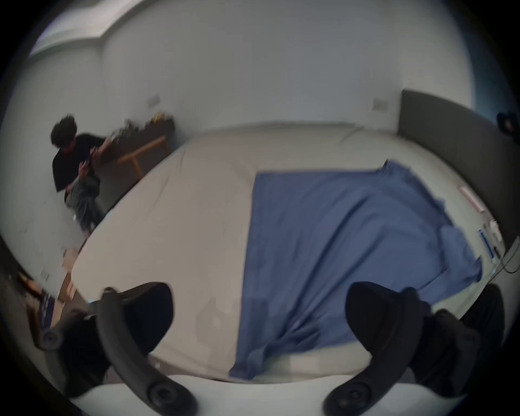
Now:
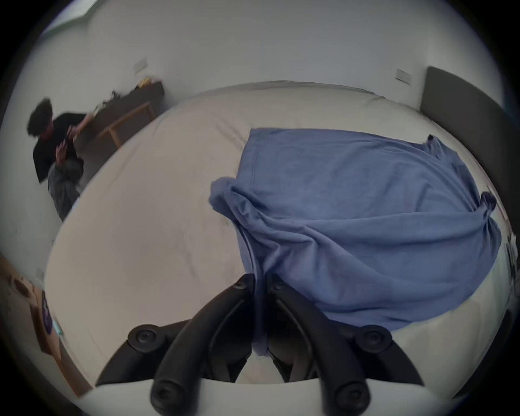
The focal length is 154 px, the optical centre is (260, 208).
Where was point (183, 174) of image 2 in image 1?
[217, 200]
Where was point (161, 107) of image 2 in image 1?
[174, 141]
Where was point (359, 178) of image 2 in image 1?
[317, 199]
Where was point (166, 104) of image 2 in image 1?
[178, 139]
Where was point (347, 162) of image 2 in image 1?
[311, 191]
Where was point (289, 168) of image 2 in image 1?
[278, 197]
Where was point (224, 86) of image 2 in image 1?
[228, 126]
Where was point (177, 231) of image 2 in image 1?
[221, 229]
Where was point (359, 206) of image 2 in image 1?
[313, 213]
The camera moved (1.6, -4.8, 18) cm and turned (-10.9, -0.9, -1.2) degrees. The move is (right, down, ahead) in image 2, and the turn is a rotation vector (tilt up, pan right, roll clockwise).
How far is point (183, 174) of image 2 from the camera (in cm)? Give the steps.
Match in image 1: (217, 200)
Lens distortion: too large to triangulate
Depth by eye ≈ 23.4 cm
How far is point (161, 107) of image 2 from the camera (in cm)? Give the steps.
Match in image 1: (174, 141)
Lens distortion: too large to triangulate
Depth by eye ≈ 102.5 cm
